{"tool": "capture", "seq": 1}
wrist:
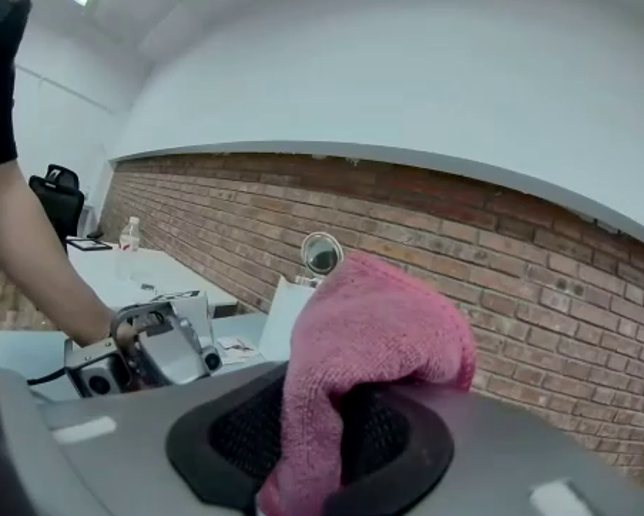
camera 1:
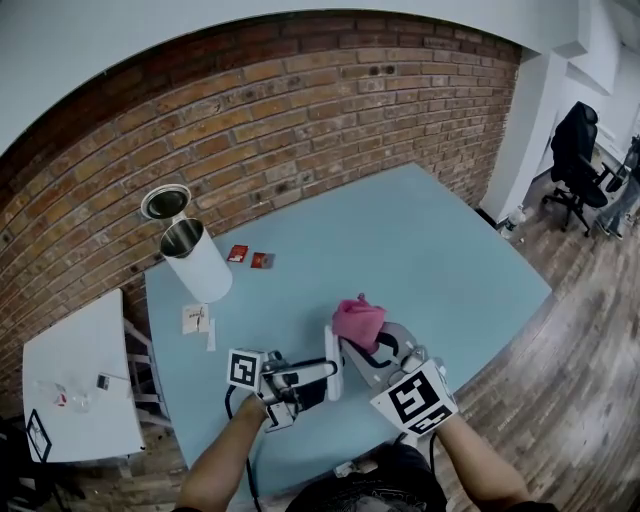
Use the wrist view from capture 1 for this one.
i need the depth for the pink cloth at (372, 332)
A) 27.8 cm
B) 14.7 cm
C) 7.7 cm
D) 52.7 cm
C)
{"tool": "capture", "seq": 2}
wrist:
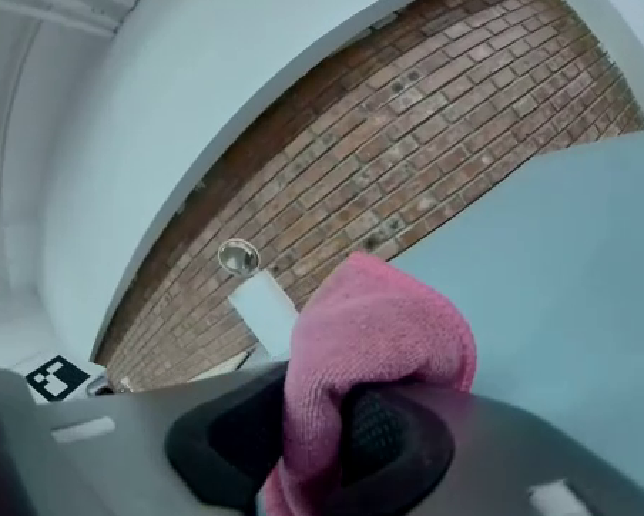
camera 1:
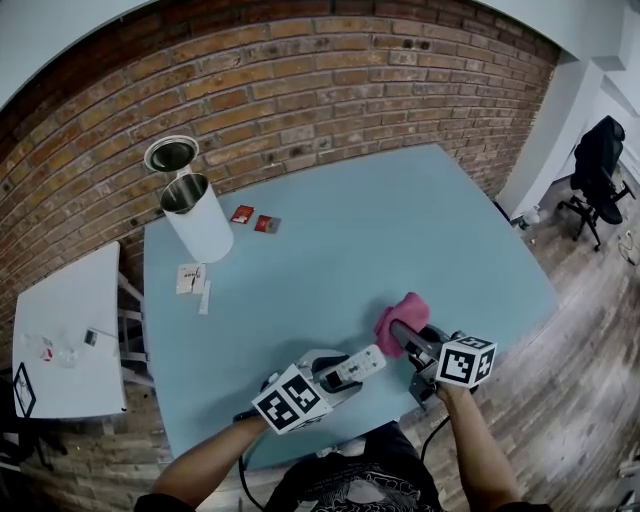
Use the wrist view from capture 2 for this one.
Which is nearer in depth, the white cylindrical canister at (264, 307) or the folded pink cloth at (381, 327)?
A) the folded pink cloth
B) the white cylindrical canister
A)
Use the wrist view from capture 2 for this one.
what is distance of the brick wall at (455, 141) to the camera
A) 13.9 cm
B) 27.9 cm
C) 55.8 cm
C)
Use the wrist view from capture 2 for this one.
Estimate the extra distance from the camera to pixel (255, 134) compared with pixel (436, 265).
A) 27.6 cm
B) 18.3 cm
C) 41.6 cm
A)
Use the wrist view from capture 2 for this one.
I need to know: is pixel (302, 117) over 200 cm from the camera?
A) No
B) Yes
A)
